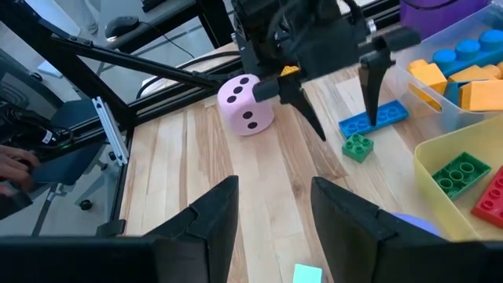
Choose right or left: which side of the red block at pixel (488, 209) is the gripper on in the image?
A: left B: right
A
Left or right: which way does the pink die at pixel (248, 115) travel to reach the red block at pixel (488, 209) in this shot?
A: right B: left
A
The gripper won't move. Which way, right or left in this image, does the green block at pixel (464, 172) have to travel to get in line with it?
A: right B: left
B
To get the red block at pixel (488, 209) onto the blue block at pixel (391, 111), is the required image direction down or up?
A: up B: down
A
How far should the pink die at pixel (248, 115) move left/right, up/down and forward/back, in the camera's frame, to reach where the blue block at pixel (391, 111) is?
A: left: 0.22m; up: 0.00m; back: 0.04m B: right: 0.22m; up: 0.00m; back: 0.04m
B
